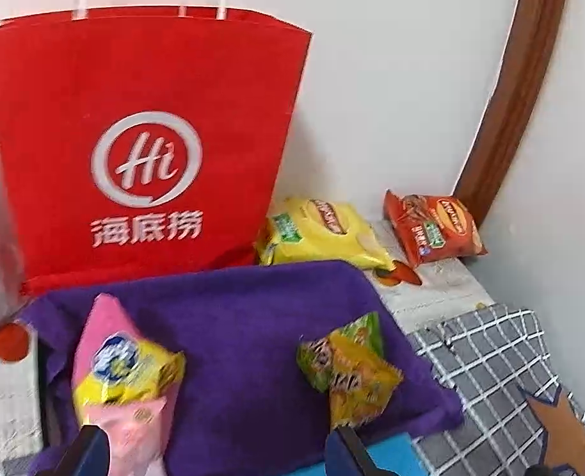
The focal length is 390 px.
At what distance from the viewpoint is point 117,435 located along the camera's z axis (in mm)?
209

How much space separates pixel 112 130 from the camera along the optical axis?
260 millimetres

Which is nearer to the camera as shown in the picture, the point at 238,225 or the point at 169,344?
the point at 169,344

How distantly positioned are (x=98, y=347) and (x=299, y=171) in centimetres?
35.5

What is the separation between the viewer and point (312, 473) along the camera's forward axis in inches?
8.45

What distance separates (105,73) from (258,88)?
4.41 inches

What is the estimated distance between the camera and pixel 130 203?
304 mm

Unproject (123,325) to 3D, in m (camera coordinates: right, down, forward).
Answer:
(-0.119, 0.060, 0.256)

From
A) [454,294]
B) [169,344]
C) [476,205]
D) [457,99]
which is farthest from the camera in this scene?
[476,205]

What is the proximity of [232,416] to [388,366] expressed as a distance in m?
0.130

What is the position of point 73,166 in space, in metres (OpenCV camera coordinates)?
(-0.158, -0.061, 0.261)

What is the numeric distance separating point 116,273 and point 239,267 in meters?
0.121

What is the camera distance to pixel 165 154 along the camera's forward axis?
11.53 inches

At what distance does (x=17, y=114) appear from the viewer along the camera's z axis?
8.42 inches

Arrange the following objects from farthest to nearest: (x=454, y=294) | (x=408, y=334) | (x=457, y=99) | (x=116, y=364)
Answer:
(x=457, y=99) → (x=454, y=294) → (x=408, y=334) → (x=116, y=364)

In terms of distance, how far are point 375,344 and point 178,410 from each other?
181 millimetres

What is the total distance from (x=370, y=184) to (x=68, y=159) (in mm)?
444

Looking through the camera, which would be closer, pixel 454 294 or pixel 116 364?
pixel 116 364

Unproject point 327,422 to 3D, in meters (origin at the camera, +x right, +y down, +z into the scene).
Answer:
(0.034, 0.153, 0.307)

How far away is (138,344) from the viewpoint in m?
0.246

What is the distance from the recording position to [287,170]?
513mm

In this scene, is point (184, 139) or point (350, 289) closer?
point (184, 139)

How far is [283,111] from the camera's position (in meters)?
0.310
